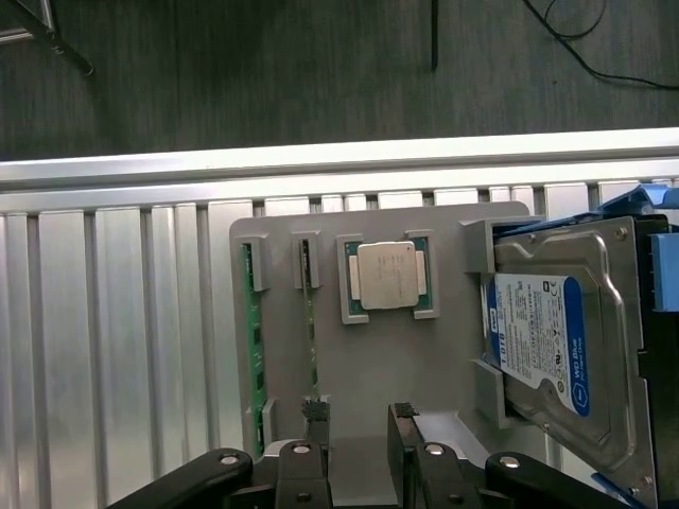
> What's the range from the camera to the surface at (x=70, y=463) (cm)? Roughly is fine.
~29 centimetres
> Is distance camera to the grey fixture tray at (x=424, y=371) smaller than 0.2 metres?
No
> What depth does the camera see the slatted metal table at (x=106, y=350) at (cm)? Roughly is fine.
~29 centimetres
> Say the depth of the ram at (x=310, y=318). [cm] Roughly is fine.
~28 centimetres
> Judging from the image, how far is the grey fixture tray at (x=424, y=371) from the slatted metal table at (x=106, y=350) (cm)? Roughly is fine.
~22 centimetres
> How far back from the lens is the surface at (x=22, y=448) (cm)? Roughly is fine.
~29 centimetres
